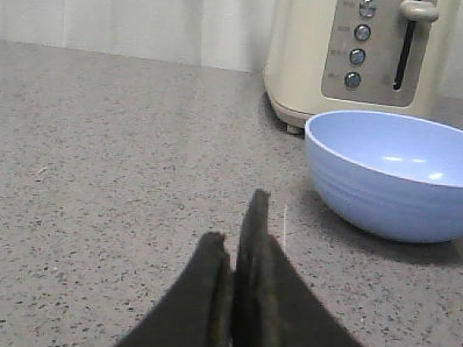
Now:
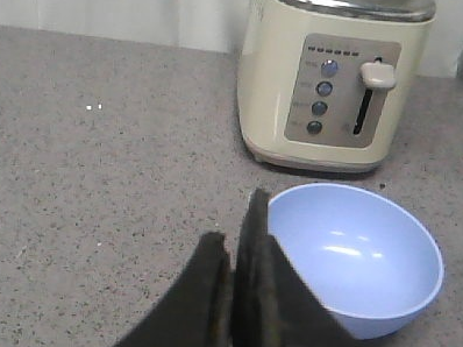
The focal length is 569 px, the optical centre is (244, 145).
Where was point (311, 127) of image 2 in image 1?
[349, 80]
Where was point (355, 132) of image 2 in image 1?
[395, 86]
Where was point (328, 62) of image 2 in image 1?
[366, 1]
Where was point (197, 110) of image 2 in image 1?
[223, 99]
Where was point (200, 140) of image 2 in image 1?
[228, 116]
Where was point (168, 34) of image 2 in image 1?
[190, 52]
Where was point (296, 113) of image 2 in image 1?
[333, 63]
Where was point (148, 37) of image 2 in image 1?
[170, 56]
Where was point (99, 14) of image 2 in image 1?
[123, 31]
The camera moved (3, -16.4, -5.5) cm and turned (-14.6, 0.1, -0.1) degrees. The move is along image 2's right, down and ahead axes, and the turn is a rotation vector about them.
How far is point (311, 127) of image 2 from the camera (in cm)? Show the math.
In image 1: (349, 80)
Lens distortion: small
Corrected for the turn = (349, 80) rotated by (14.6, -0.1, 0.1) degrees = (355, -75)
Parallax in y = -75 - 127 = -202 px
Pixels from centre = -75 - 145 = -220 px
Depth = (focal length × move down - pixels from centre × move ahead) / parallax = (569 × (-16.4) - (-220) × (-5.5)) / (-202) = (-9331.6 - 1210) / (-202) = -10541.6 / (-202) = 52.2 cm
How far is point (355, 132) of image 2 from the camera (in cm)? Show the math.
In image 1: (395, 86)
Lens distortion: small
Corrected for the turn = (395, 86) rotated by (14.6, -0.1, 0.1) degrees = (403, -68)
Parallax in y = -68 - 132 = -200 px
Pixels from centre = -68 - 145 = -213 px
Depth = (focal length × move down - pixels from centre × move ahead) / parallax = (569 × (-16.4) - (-213) × (-5.5)) / (-200) = (-9331.6 - 1171.5) / (-200) = -10503.1 / (-200) = 52.5 cm
